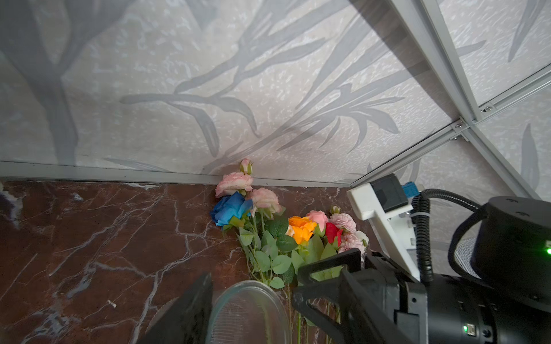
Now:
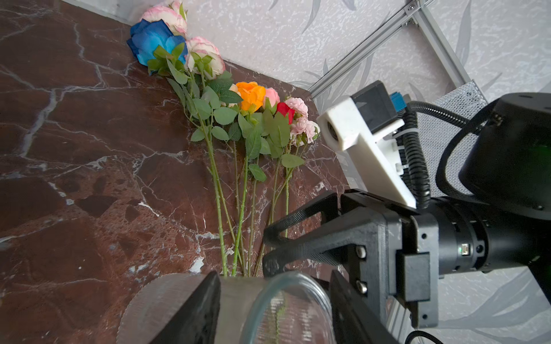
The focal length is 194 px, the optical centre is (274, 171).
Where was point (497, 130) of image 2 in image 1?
moved
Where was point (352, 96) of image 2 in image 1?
moved
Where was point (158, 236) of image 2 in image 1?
out of view
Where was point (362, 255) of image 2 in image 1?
moved
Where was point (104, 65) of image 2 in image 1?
[191, 233]
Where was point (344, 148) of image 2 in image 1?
moved
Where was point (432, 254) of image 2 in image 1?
moved
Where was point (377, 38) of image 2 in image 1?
[424, 147]
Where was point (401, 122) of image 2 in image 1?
moved
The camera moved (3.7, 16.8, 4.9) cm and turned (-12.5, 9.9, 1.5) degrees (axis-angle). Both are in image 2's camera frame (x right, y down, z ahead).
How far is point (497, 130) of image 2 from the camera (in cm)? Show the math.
Match in image 1: it moved, so can't triangulate
Depth by eye ~ 12.2 cm
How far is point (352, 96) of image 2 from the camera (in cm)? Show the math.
Match in image 1: it moved, so can't triangulate
Depth by eye ~ 13.8 cm
